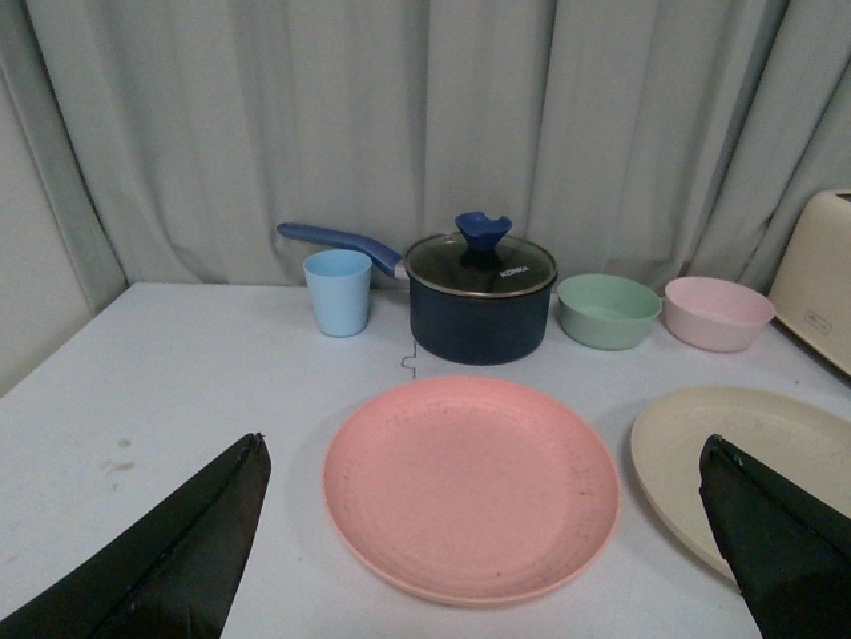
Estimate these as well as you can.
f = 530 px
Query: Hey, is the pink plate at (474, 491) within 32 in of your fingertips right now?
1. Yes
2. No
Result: 1
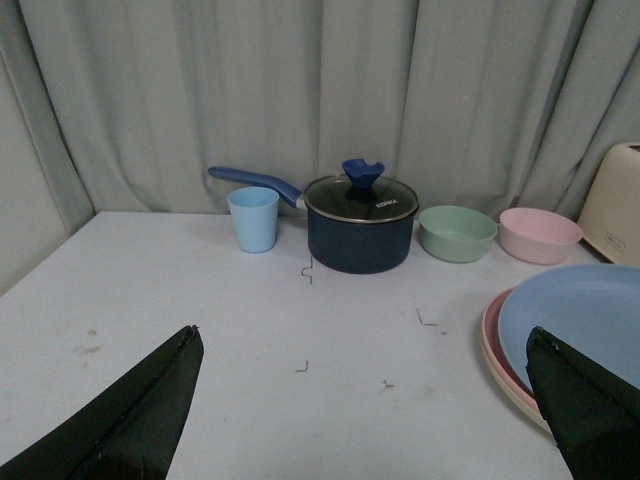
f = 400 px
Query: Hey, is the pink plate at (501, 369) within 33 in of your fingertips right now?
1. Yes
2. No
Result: 1
